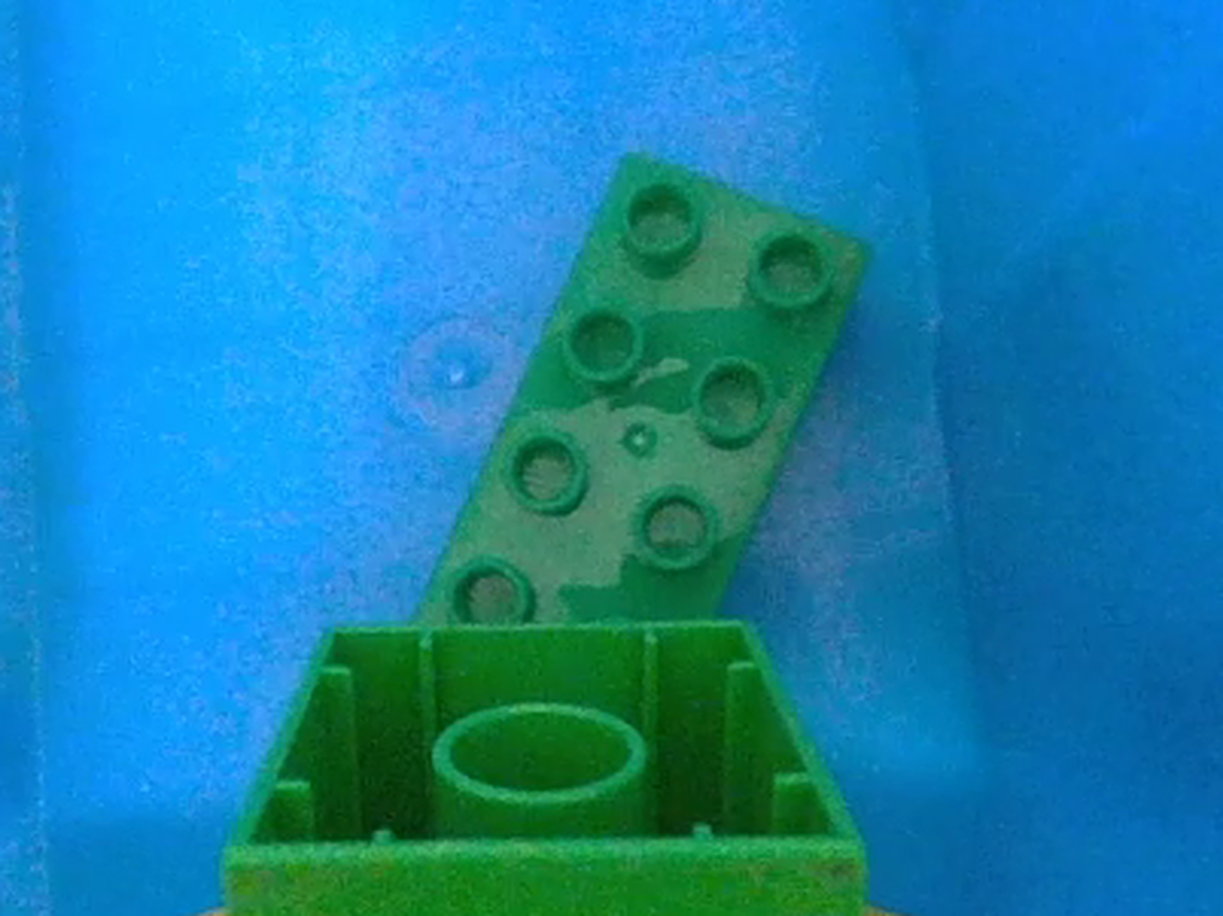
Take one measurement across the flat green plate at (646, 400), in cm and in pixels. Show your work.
Physical size ≈ 3.2 cm
Opposite edges: (526, 378), (773, 489)
Size in pixels = √((773 − 526)² + (489 − 378)²) = 271 px
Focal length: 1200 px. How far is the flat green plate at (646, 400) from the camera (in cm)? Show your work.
Depth = focal length × physical size ÷ size in pixels = 1200 × 3.2 ÷ 271 = 14.2 cm
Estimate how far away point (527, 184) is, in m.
0.163
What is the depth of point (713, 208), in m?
0.143
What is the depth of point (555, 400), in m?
0.143
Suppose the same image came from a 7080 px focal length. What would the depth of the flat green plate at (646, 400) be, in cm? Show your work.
Depth = focal length × physical size ÷ size in pixels = 7080 × 3.2 ÷ 271 = 83.6 cm
